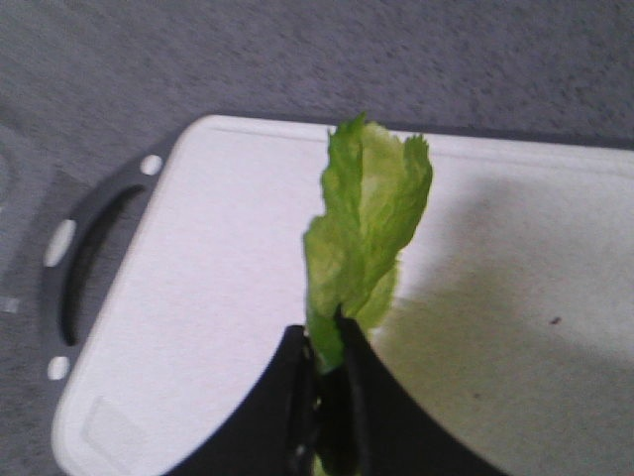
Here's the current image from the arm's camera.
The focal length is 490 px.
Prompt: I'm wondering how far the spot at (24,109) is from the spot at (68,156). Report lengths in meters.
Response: approximately 0.146 m

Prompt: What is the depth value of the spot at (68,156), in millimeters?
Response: approximately 450 mm

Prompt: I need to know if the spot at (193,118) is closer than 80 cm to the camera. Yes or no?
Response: yes

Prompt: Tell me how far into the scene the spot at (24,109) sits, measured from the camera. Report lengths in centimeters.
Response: approximately 54.2 cm

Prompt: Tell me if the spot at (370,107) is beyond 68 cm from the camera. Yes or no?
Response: no

